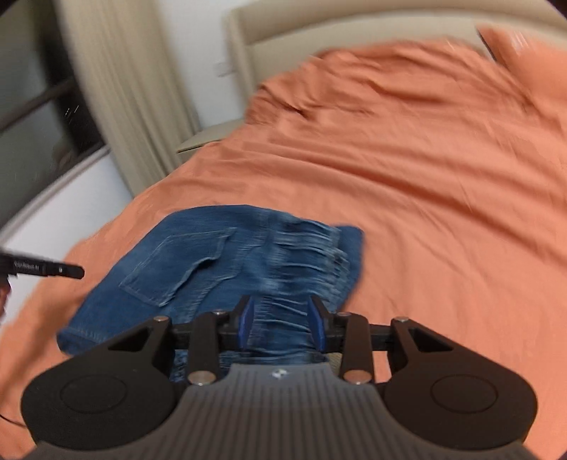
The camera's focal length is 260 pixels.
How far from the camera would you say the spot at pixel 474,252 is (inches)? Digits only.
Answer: 8.5
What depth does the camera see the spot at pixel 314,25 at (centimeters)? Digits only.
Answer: 86.7
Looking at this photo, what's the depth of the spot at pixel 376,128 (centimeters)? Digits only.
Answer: 50.3
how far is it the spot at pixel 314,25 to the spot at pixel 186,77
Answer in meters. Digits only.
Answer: 0.910
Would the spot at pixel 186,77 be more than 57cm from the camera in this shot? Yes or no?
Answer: yes
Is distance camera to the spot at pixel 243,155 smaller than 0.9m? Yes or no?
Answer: yes
